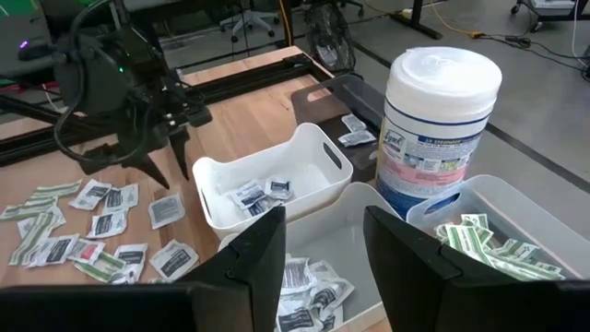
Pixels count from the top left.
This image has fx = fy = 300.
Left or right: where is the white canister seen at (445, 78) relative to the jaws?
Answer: right
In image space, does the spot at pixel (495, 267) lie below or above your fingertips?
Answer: below
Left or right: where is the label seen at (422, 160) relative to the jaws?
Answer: right
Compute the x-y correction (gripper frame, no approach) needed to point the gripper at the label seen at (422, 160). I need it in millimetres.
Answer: 120 mm to the right; 51 mm down
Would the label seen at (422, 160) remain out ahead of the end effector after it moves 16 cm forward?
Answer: yes
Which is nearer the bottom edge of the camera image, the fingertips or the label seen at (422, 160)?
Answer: the fingertips
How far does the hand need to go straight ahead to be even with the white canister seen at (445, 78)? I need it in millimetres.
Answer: 195 mm
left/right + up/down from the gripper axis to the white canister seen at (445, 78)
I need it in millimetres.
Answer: 126 mm to the right; 34 mm up
